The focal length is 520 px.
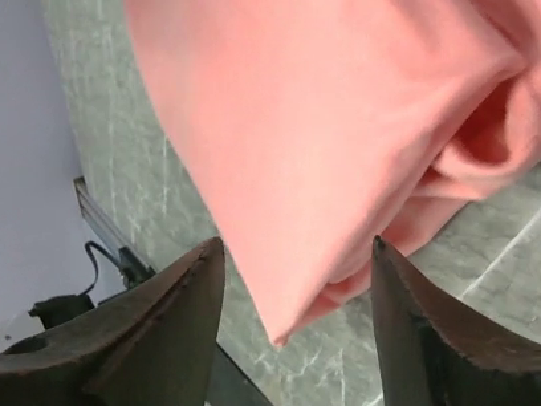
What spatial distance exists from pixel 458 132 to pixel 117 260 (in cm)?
66.4

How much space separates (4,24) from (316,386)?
62.6cm

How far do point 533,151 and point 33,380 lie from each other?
0.147 meters

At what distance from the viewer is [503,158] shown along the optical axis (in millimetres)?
160

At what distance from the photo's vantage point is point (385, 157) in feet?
0.615

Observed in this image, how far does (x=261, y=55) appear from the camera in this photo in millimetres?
247

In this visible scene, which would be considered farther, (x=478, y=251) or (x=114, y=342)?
(x=478, y=251)

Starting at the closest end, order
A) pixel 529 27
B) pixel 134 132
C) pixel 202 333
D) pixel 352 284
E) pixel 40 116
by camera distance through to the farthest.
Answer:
1. pixel 202 333
2. pixel 529 27
3. pixel 352 284
4. pixel 134 132
5. pixel 40 116

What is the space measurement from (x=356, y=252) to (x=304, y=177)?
0.042m

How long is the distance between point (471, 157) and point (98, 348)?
0.438ft

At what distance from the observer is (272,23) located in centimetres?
23.1

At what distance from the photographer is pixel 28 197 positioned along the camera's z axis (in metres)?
0.836

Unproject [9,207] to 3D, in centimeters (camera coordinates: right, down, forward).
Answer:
(-39.6, 0.6, 82.7)

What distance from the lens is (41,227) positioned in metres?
0.872

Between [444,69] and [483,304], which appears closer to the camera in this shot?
[444,69]

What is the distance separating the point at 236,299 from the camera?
470 millimetres

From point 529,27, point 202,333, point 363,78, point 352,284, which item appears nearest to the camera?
point 202,333

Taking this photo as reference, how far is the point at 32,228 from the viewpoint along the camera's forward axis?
2.836 feet

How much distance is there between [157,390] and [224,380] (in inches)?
19.82

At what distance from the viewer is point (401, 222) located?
0.756 feet

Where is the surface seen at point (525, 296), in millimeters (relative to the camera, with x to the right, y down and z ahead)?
(105, 39, 207)

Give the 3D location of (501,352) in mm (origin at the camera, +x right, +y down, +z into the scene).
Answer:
(31, 20, 68)

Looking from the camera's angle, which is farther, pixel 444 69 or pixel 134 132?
pixel 134 132
